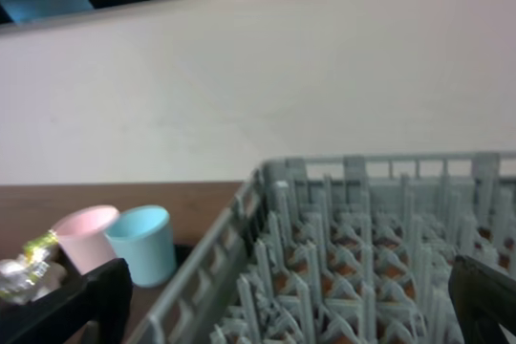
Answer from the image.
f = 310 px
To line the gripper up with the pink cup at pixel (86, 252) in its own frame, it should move 258 millimetres left and 181 millimetres down.
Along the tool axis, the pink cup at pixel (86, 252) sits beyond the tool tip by 232 millimetres.
